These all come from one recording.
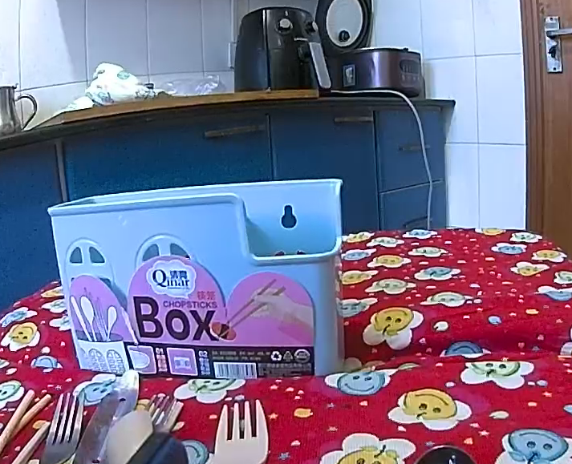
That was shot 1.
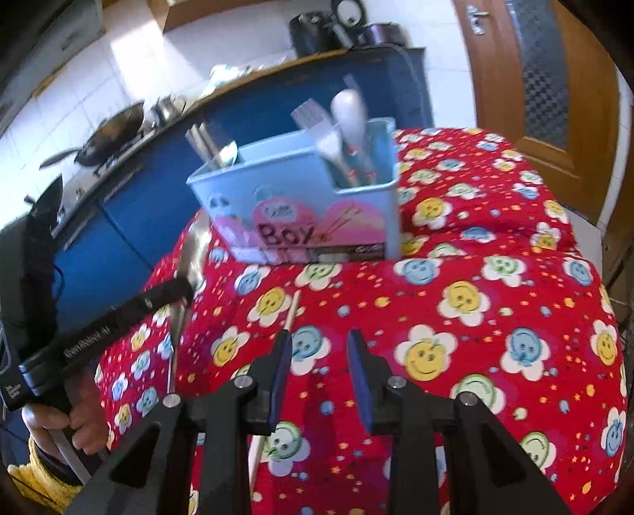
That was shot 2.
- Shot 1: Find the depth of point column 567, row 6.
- The camera is 117.1 cm from point column 567, row 6.
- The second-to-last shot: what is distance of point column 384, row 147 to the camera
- Close to 135.4 cm.
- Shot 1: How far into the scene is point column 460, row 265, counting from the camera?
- The camera is 43.6 cm from point column 460, row 265.
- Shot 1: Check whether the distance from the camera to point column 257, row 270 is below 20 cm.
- No.
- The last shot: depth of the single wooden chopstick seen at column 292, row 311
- About 19.7 cm from the camera.
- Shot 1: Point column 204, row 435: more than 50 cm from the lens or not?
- No.
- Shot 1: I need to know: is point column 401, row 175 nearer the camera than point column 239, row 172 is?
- No.
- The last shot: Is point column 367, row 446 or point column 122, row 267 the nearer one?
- Point column 367, row 446 is the nearer one.
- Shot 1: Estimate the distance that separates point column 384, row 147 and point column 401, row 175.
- Somewhere around 11.7 cm.
